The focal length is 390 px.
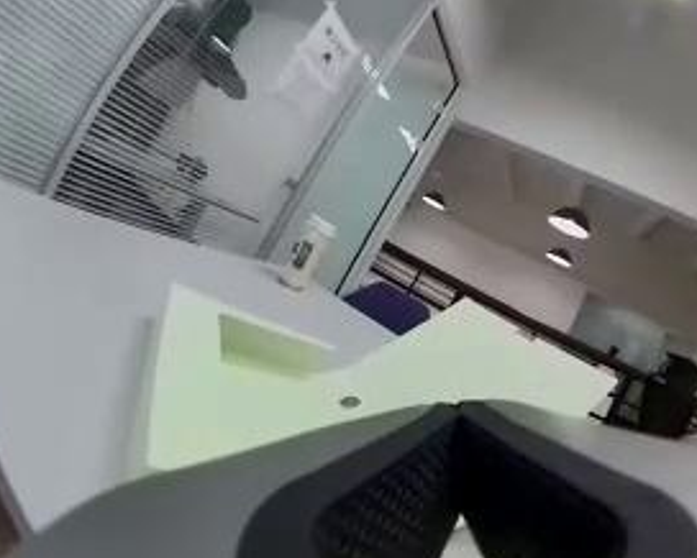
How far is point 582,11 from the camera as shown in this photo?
7.384 ft

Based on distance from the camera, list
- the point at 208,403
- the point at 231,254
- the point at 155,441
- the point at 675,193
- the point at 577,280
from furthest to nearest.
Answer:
the point at 577,280 > the point at 675,193 > the point at 231,254 > the point at 208,403 > the point at 155,441

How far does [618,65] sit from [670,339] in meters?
3.722

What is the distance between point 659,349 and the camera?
4.043m

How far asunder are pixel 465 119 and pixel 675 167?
1.685 m

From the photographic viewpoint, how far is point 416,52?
6.379 feet

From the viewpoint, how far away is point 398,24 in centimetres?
169.6

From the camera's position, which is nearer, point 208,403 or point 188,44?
point 208,403

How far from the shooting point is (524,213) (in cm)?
442.5

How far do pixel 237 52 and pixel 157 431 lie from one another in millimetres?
1341

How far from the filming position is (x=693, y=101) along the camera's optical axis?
2.032 m

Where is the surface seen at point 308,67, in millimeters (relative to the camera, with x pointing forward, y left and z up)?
(1485, 194, 871)

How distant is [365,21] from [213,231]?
3.790 ft

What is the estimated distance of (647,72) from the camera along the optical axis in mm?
2172

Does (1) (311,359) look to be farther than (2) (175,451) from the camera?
Yes

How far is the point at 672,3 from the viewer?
1.688m

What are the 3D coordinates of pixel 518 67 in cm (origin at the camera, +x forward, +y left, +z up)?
(257.5, -131.3, 168.5)

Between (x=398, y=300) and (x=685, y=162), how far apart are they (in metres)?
2.485

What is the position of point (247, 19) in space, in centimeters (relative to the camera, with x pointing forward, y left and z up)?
(115.5, 38.1, 86.5)

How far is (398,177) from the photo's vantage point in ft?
8.580

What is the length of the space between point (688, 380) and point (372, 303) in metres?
1.646

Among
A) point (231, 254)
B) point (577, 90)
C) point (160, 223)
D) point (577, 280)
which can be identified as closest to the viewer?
point (231, 254)

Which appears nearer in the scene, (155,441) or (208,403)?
(155,441)
